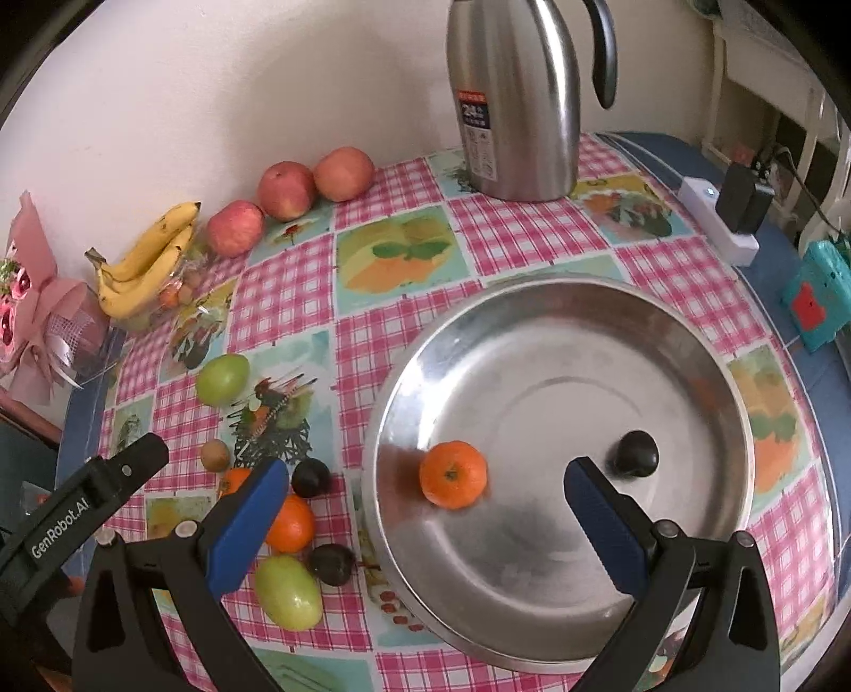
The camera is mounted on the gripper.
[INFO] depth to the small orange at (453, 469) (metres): 0.163
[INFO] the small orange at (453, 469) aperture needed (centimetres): 3.6
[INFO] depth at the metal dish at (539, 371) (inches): 8.2
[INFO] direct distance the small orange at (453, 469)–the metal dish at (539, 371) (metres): 0.090
